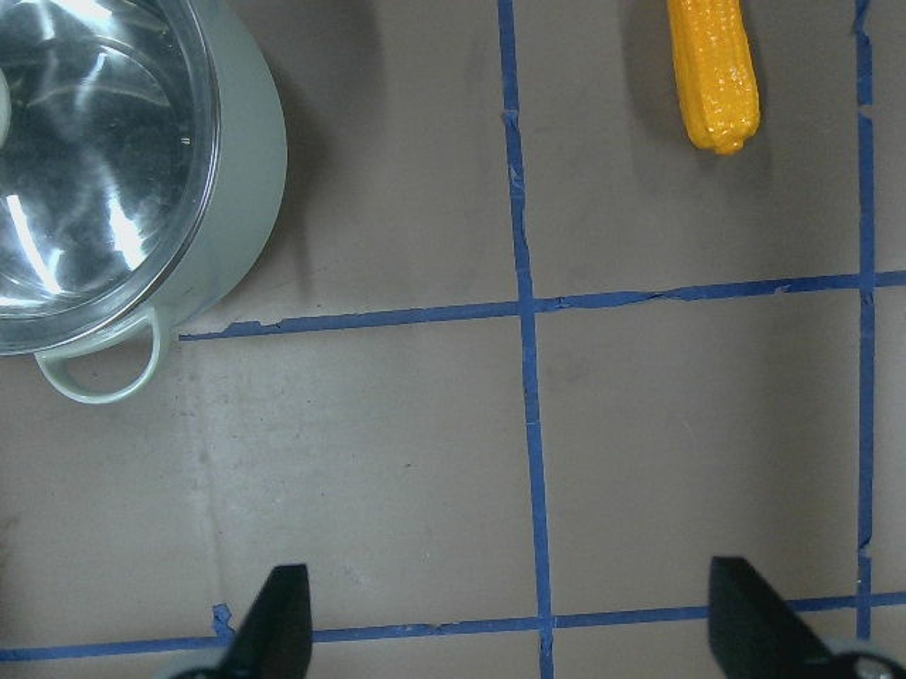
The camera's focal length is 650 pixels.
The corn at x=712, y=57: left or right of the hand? Right.
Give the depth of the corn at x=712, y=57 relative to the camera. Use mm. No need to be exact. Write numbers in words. Four hundred one millimetres.
